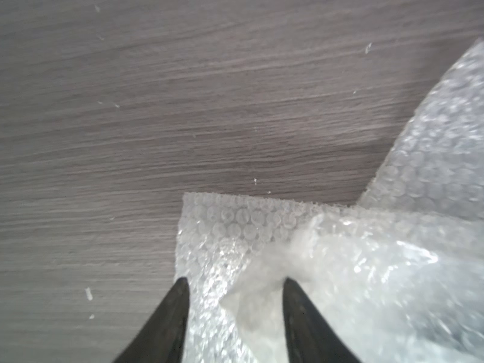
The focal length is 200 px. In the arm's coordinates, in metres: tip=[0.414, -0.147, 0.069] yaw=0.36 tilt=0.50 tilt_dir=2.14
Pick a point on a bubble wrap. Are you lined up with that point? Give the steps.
Bubble wrap: pixel (447, 170)
Spot straight below the gripper: (235, 255)
Offset right in the picture ≈ 0.126 m
Offset up in the picture ≈ 0.055 m
Picture right, in the arm's axes = (cos(yaw), sin(yaw)) = (cos(0.36), sin(0.36)) = (0.936, 0.352)
Picture up, in the arm's axes = (-sin(yaw), cos(yaw)) = (-0.352, 0.936)
Move = offset right * picture right + offset up * picture up = 0.126 * (0.936, 0.352) + 0.055 * (-0.352, 0.936) = (0.099, 0.096) m
Goal = tip + move = (0.414, -0.147) + (0.099, 0.096) = (0.513, -0.051) m
Length of the move = sqrt(0.099^2 + 0.096^2) = 0.138 m
Lined up (within 0.02 m)? 0.138 >= 0.02, so no
